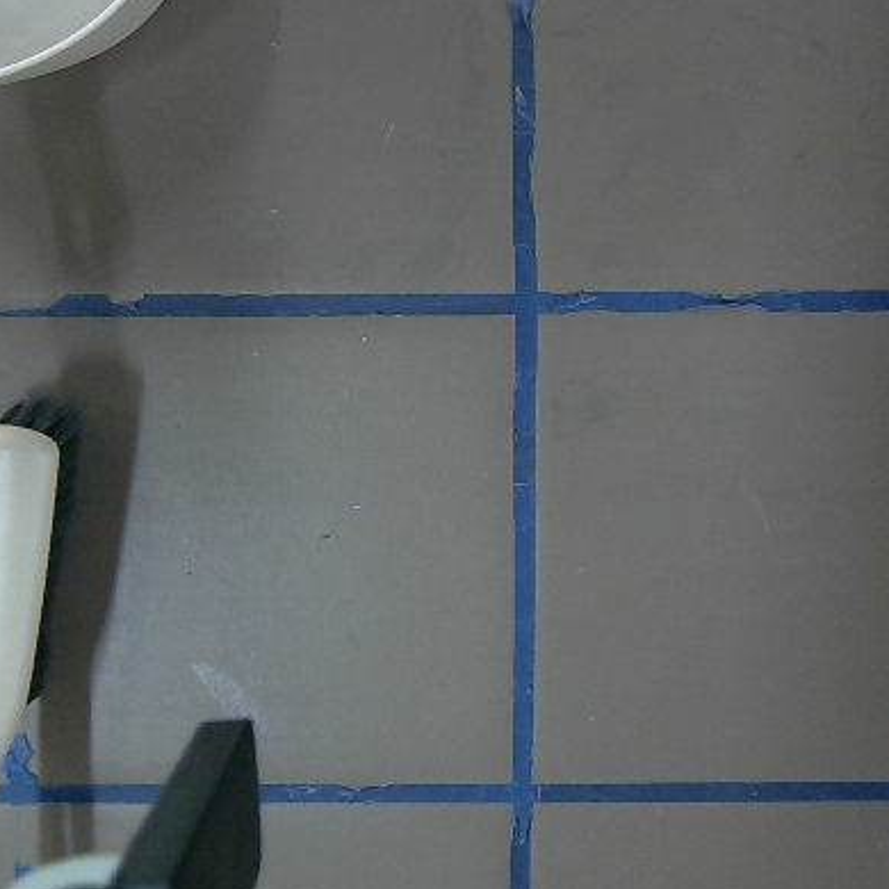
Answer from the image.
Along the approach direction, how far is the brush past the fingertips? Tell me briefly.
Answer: Estimated 11.0 inches.
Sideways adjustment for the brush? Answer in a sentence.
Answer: It's 8.3 inches to the left.
